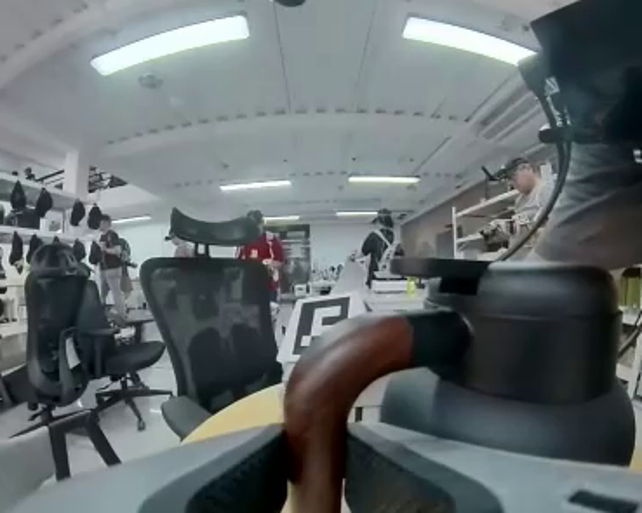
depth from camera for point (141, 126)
2627 mm
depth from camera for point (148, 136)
2855 mm
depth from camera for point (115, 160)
3173 mm
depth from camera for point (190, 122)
2792 mm
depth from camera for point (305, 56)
2098 mm
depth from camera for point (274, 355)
1015 mm
